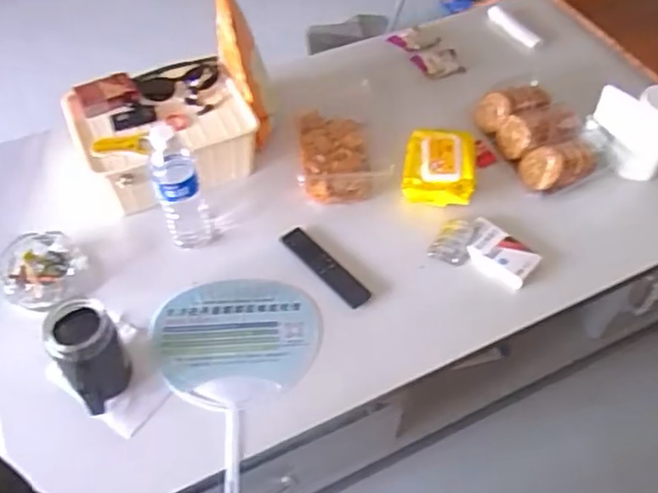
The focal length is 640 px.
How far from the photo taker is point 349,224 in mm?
991

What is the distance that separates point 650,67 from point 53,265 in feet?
3.642

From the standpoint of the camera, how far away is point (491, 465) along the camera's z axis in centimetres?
124.6

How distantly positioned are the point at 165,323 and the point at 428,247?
0.398 meters

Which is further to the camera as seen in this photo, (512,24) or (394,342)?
(512,24)

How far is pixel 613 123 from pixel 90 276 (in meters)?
0.837

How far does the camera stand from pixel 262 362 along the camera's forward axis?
0.852 meters

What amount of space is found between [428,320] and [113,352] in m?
0.413

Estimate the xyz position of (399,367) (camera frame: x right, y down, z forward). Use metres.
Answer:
(0.091, 0.157, 0.826)

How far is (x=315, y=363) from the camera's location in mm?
843

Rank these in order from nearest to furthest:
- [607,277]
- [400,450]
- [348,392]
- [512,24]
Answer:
[348,392] → [607,277] → [400,450] → [512,24]

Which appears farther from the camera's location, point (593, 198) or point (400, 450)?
point (400, 450)

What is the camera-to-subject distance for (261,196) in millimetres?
1023

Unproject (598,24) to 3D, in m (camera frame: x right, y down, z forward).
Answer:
(0.522, -0.430, 1.236)

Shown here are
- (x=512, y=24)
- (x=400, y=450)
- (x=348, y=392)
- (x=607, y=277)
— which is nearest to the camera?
(x=348, y=392)

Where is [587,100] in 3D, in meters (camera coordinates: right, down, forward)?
(0.495, -0.280, 1.227)

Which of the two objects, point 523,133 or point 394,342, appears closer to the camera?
point 394,342

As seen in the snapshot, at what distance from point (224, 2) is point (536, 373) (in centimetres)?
83.8

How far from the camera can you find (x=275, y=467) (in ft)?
2.951

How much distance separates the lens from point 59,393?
2.690 feet

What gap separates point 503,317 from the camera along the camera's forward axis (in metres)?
0.877

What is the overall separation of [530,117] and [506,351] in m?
0.439

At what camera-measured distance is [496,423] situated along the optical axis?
1287 millimetres
